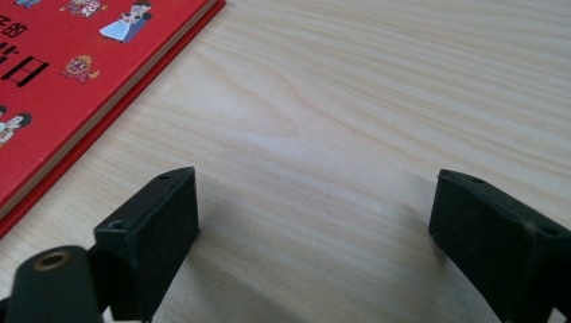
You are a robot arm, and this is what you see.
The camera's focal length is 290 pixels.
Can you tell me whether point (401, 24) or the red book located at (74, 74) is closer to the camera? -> the red book located at (74, 74)
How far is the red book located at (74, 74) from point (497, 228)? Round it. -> around 16 centimeters
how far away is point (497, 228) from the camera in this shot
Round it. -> around 6 centimeters
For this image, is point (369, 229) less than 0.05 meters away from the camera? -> nope
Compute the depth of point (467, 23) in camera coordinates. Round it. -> around 16 centimeters
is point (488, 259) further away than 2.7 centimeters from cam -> yep
